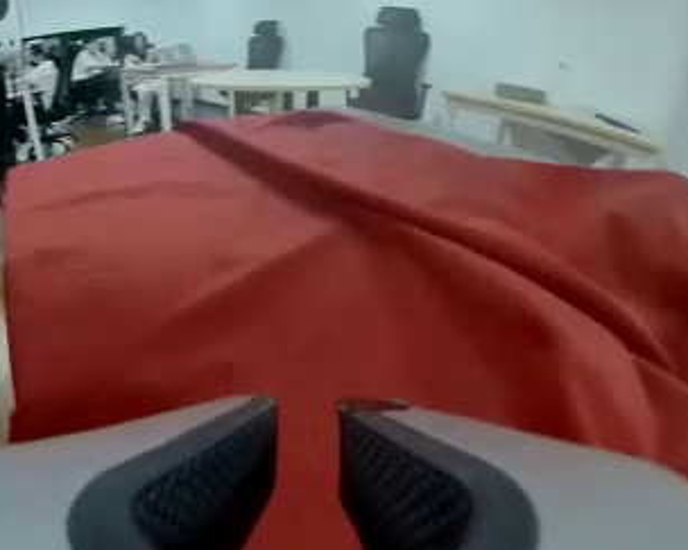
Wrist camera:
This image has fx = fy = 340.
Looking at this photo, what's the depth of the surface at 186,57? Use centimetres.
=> I'd say 253.4 cm.
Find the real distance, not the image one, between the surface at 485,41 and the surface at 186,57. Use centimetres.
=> Around 256.5 cm, point to point.
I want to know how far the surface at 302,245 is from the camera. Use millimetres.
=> Estimated at 284 mm.
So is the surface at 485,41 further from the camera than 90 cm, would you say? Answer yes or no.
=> Yes
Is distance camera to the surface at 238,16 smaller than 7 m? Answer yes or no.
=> Yes
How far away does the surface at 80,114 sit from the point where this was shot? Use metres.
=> The surface at 80,114 sits about 3.542 m away.
